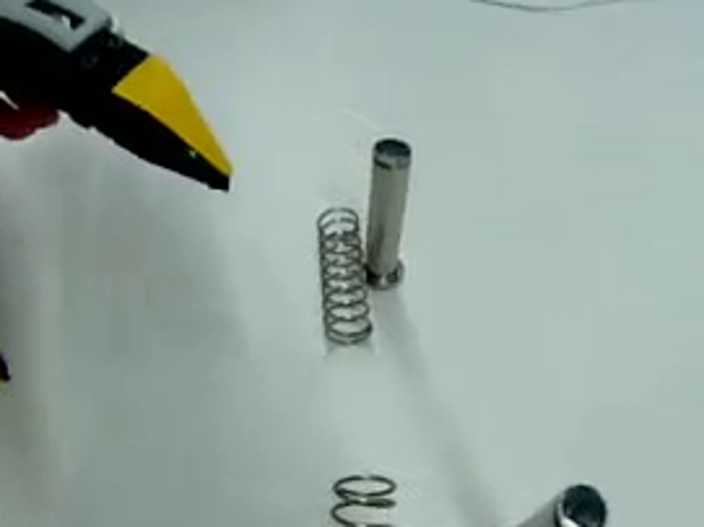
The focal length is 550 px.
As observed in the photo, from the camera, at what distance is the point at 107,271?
201mm

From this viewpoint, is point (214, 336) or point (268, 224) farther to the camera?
point (268, 224)

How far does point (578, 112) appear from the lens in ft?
0.93

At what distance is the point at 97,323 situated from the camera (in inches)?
7.29

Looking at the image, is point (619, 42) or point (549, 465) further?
point (619, 42)

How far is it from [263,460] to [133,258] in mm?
100

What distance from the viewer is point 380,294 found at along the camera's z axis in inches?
7.69

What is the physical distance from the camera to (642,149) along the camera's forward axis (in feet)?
0.87

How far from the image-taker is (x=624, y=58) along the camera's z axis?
33.9 centimetres

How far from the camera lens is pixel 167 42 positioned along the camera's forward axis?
1.069ft

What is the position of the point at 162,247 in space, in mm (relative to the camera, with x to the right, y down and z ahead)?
(-74, -8, 208)

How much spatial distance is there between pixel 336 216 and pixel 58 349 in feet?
0.39

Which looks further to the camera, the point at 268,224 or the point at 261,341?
the point at 268,224

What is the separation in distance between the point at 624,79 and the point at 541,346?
0.768ft

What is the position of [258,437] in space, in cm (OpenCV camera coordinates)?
(-2.9, 5.2, 15.9)

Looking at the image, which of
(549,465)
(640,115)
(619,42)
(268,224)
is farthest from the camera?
(619,42)

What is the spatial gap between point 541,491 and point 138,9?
41.5cm

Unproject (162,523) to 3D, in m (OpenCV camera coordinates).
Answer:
(-0.056, 0.074, 0.140)

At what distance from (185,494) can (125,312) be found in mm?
74

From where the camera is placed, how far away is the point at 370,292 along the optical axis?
0.20 meters

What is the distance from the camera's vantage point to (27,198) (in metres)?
0.23

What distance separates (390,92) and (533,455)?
19.9cm

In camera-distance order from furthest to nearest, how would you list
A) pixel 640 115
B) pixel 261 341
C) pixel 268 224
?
1. pixel 640 115
2. pixel 268 224
3. pixel 261 341
